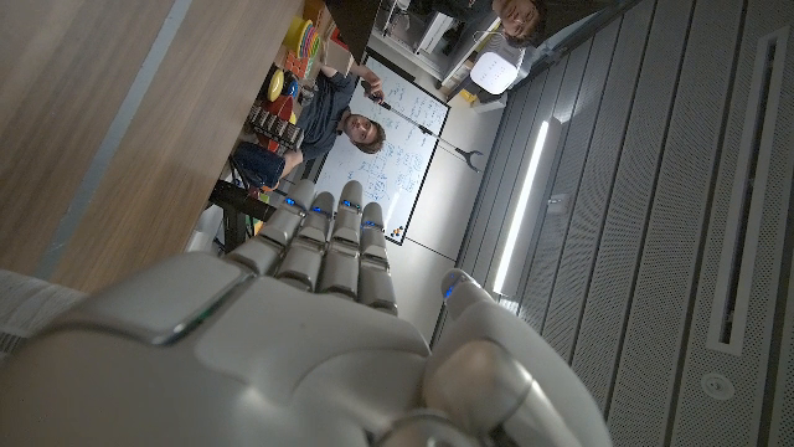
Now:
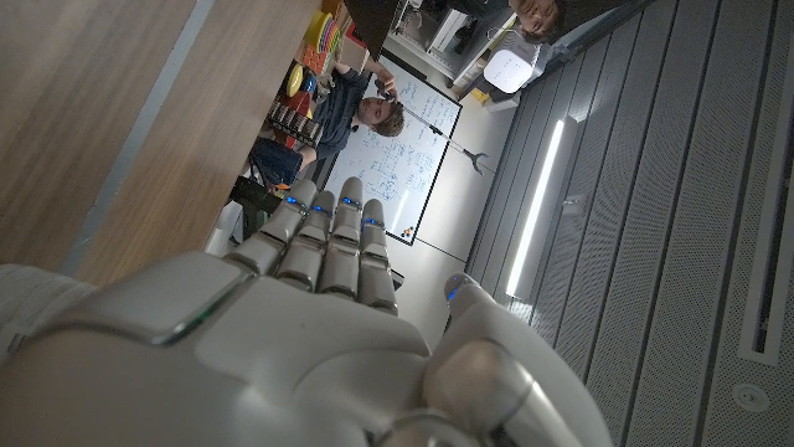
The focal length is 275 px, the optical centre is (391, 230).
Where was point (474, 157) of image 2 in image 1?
[467, 154]
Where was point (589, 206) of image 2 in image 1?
[572, 205]
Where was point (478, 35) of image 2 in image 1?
[465, 37]
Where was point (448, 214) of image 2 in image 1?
[438, 213]
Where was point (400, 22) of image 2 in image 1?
[387, 24]
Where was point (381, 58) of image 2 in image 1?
[368, 60]
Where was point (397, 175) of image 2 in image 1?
[386, 175]
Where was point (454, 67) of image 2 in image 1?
[442, 68]
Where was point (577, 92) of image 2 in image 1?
[561, 94]
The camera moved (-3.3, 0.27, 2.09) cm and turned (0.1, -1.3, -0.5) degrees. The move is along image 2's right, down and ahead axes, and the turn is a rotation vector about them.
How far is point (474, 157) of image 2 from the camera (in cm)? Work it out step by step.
Match in image 1: (467, 154)
Lens distortion: small
Corrected for the turn = (467, 154) rotated by (-0.1, 1.3, 0.5) degrees = (474, 155)
Parallax in y = 155 - 157 = -2 px, too small to triangulate
Depth by eye ~ 255.8 cm
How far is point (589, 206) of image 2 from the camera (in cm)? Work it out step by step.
Match in image 1: (572, 205)
Lens distortion: small
Corrected for the turn = (572, 205) rotated by (-0.1, 1.3, 0.5) degrees = (581, 207)
Parallax in x = 581 - 589 = -8 px, too small to triangulate
Depth by eye ~ 158.8 cm
